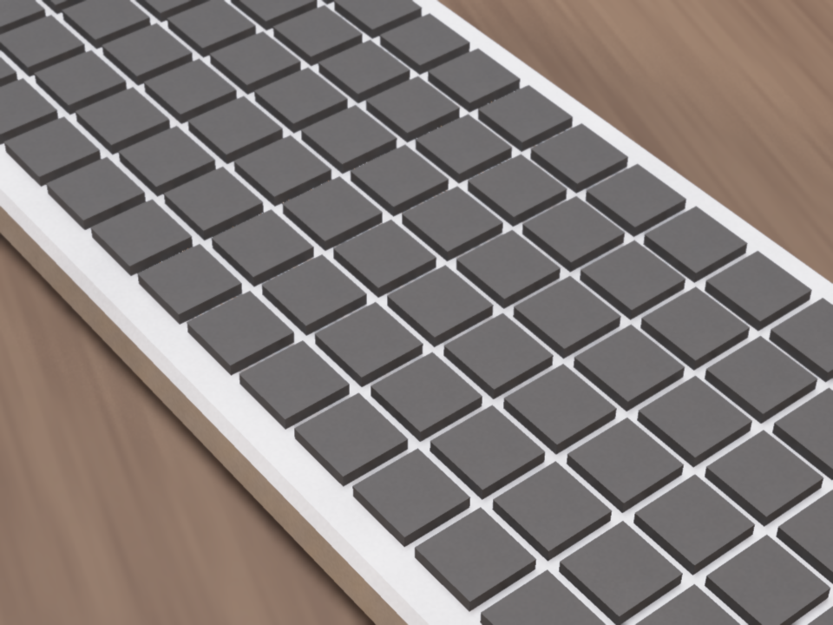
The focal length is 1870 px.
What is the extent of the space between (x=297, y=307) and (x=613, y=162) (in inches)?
3.39

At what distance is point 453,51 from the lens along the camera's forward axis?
46.0 centimetres

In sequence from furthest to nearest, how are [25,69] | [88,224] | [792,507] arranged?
[25,69]
[88,224]
[792,507]

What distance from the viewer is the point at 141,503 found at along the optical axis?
0.374 meters

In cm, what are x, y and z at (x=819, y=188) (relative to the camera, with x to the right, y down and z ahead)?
(9.7, -3.0, 44.9)

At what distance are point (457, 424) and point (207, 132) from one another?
106 millimetres

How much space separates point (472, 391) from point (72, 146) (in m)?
0.119

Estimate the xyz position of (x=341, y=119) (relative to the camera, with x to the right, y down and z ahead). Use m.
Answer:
(-0.018, -0.045, 0.439)

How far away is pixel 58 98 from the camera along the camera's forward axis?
0.444m

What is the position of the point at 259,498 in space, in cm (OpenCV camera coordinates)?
(-3.1, 3.7, 37.1)

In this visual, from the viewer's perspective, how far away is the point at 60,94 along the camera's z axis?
1.457ft

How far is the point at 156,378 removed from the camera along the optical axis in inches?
15.30

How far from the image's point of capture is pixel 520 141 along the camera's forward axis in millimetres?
434

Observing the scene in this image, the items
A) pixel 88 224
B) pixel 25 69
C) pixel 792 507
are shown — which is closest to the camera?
pixel 792 507

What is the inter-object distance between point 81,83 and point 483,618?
0.598 ft

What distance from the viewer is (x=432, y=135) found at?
43.5 cm

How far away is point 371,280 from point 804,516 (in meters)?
0.105

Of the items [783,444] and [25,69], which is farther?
[25,69]

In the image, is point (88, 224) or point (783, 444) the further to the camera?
point (88, 224)

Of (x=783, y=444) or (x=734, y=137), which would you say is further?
(x=734, y=137)

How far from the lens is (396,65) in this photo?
45.4 cm

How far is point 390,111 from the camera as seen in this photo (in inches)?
17.37

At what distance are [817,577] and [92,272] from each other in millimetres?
166
